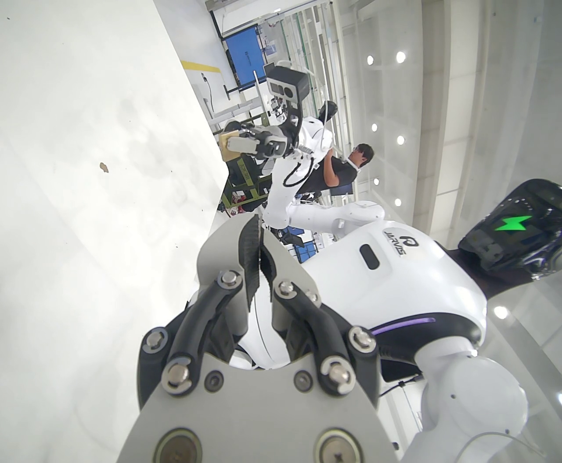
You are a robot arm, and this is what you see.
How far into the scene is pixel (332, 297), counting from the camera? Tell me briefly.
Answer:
16.4 inches or so.
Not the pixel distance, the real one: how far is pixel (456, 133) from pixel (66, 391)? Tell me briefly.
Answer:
roughly 192.2 inches
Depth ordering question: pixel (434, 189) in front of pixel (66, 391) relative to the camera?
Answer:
nope
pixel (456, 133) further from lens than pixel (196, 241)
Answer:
yep
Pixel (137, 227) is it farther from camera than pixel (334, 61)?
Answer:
nope
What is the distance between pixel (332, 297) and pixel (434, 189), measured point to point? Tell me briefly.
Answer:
It's about 187.8 inches.
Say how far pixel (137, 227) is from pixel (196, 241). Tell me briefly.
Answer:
It comes to 6.5 inches.
